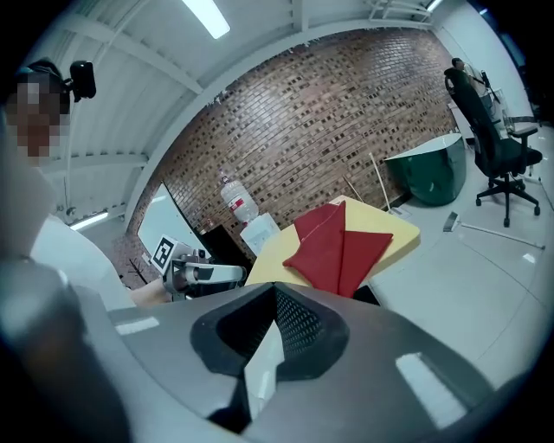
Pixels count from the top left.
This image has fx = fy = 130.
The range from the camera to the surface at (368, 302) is 0.7 m.
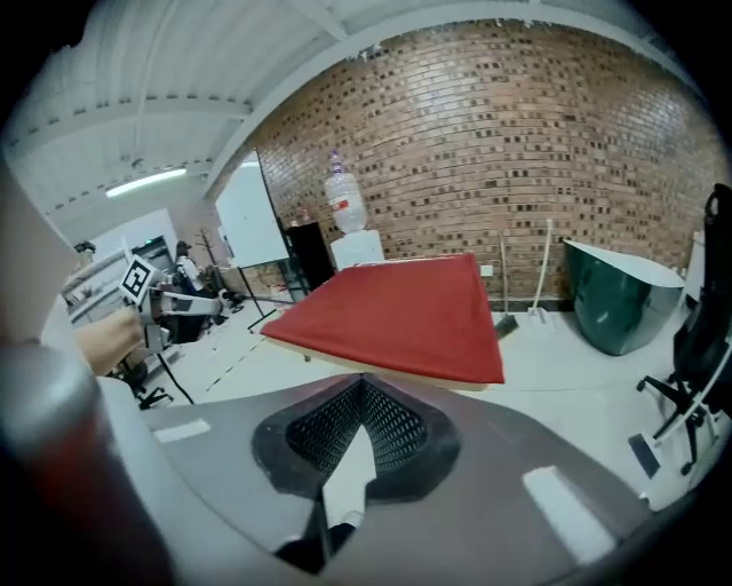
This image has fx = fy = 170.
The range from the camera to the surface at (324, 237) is 1.8 m.
